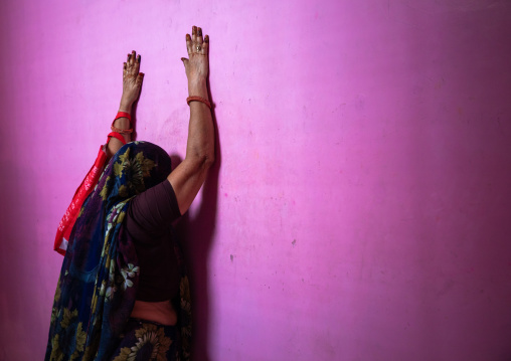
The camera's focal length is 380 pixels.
Which is farther away in this picture, the maroon blouse sleeve or the red scarf?
=> The red scarf
how far away is the spot at pixel [83, 304] from the camera in this shot
=> 112.8 centimetres
Please tell me the depth of the spot at pixel [139, 209] as seen from the camera.
=> 103.3 centimetres
please estimate depth for the spot at pixel [26, 211]
=> 177.6 centimetres
Please report the distance between the lens and the spot at pixel [303, 74].
=> 98.8 centimetres
Straight-line distance, the maroon blouse sleeve near [153, 210] to the spot at pixel [303, 74]?
=> 52.9 centimetres
